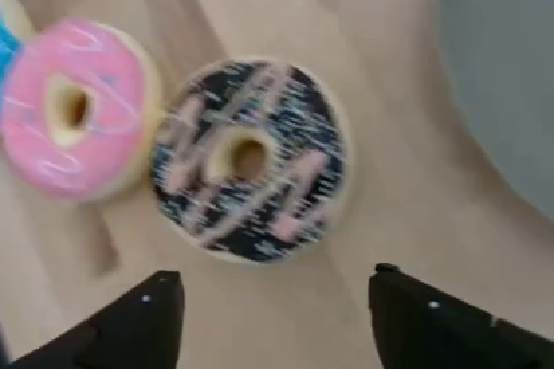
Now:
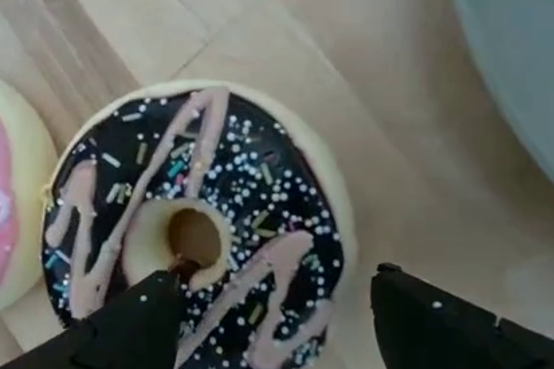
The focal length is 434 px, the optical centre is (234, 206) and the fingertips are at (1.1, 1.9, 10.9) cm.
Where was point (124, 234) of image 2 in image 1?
[210, 143]
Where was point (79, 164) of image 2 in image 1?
[191, 94]
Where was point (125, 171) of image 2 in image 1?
[218, 102]
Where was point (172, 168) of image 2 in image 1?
[249, 105]
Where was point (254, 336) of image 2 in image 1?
[279, 213]
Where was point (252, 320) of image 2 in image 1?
[280, 204]
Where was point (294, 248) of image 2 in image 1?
[316, 161]
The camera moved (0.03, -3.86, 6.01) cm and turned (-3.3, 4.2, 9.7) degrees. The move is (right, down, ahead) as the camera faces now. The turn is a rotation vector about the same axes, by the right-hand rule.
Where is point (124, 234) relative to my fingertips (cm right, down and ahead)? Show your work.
Same point in image 1: (210, 143)
Lens distortion: small
With the camera's turn undone = (210, 143) rotated by (3.3, -4.2, -9.7) degrees = (165, 125)
Shift in y = 125 - 234 = -109 px
Pixels from centre = 125 - 206 = -81 px
Depth = (focal length * move down - pixels from centre * move ahead) / shift = (434 * (-3.86) - (-81) * 6.01) / (-109) = (-1675.24 - (-486.81)) / (-109) = -1188.43 / (-109) = 10.9 cm
Right of the camera = (x - centre x) * depth / focal length = (124 - 234) * 10.9 / 434 = -2.8 cm
Down from the camera = (y - centre y) * depth / focal length = (234 - 206) * 10.9 / 434 = 0.7 cm
From the fingertips = (right, down, depth) - fingertips = (-2.8, 0.7, 10.9) - (1.1, 1.9, 10.9) = (-3.9, -1.2, 0.0) cm
Between the fingers? maybe
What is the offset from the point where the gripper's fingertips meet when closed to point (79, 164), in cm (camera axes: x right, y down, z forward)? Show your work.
Same point in image 1: (191, 94)
Lens distortion: small
With the camera's turn undone = (191, 94) rotated by (3.3, -4.2, -9.7) degrees = (137, 77)
Shift in y = 77 - 164 = -87 px
Pixels from centre = 77 - 206 = -129 px
Depth = (focal length * move down - pixels from centre * move ahead) / shift = (434 * (-3.86) - (-129) * 6.01) / (-87) = (-1675.24 - (-775.29)) / (-87) = -899.95 / (-87) = 10.3 cm
Right of the camera = (x - centre x) * depth / focal length = (79 - 234) * 10.3 / 434 = -3.7 cm
Down from the camera = (y - centre y) * depth / focal length = (164 - 206) * 10.3 / 434 = -1.0 cm
From the fingertips = (right, down, depth) - fingertips = (-3.7, -1.0, 10.3) - (1.1, 1.9, 10.9) = (-4.8, -2.9, -0.6) cm
Between the fingers? no
